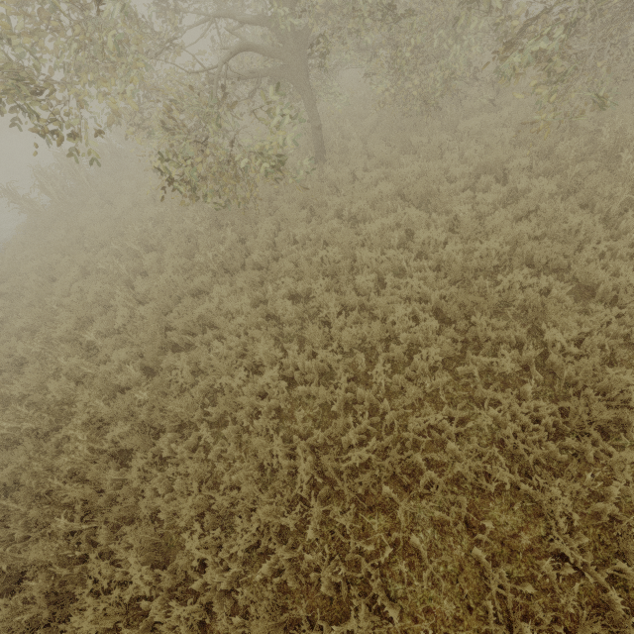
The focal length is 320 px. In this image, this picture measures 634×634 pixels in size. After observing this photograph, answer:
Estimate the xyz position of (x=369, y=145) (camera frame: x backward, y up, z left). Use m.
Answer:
(-10.19, 5.52, -1.67)

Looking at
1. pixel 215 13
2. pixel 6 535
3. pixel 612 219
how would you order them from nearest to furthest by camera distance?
pixel 6 535 → pixel 612 219 → pixel 215 13

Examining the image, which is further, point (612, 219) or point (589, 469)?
point (612, 219)

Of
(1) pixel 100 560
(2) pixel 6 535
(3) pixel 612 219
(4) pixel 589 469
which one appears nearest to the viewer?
(4) pixel 589 469

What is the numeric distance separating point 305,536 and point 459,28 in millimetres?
11739

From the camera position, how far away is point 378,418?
5.09 meters

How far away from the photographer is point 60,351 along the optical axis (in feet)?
26.9

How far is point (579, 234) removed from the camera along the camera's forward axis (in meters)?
6.02

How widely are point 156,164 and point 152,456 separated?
20.9 feet

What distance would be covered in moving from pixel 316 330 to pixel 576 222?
209 inches

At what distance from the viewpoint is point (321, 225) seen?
8.34 metres

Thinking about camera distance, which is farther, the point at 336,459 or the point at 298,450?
the point at 336,459

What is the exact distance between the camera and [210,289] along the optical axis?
8.30m

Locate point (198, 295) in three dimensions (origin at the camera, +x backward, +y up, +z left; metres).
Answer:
(-8.41, 0.56, 3.14)

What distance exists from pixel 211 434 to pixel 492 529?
4714 mm

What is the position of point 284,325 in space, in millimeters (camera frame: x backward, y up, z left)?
(-6711, -178, 682)

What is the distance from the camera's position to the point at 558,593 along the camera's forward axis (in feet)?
11.9

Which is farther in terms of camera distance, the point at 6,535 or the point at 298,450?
the point at 6,535

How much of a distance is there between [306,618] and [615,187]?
951 centimetres

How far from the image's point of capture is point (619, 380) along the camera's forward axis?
4383 mm

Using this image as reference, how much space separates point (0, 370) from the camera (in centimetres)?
875

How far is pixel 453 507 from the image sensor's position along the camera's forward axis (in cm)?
415

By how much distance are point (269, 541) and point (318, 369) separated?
281cm
